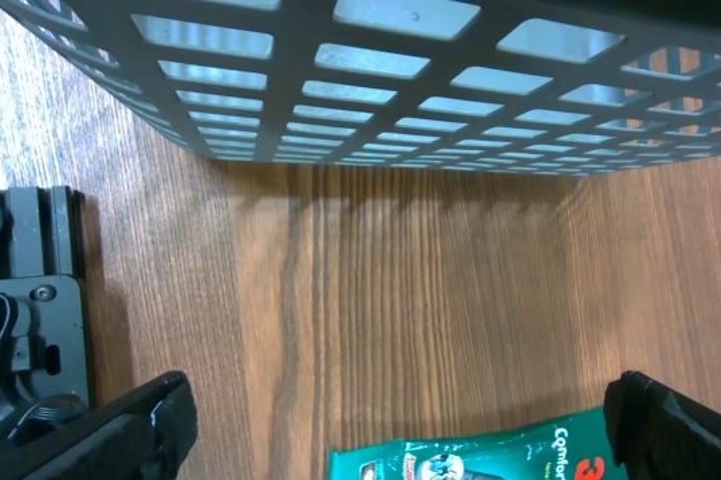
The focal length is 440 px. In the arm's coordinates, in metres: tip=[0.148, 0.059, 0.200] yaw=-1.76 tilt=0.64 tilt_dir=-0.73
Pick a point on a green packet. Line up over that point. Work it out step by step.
Green packet: at (555, 451)
Where the gripper would land: (288, 315)
Offset right in the picture ≈ 0.208 m
Offset up in the picture ≈ -0.109 m
Picture right, in the arm's axes = (cos(yaw), sin(yaw)) = (cos(-1.76), sin(-1.76)) = (-0.188, -0.982)
Picture up, in the arm's axes = (-sin(yaw), cos(yaw)) = (0.982, -0.188)
Move = offset right × picture right + offset up × picture up = 0.208 × (-0.188, -0.982) + (-0.109) × (0.982, -0.188) = (-0.146, -0.184) m
New position = tip + move = (0.148, 0.059) + (-0.146, -0.184) = (0.002, -0.125) m
Distance to move = √((-0.146)² + (-0.184)²) = 0.235 m
Lined up before the move (within 0.02 m)? 0.235 ≥ 0.02, so no
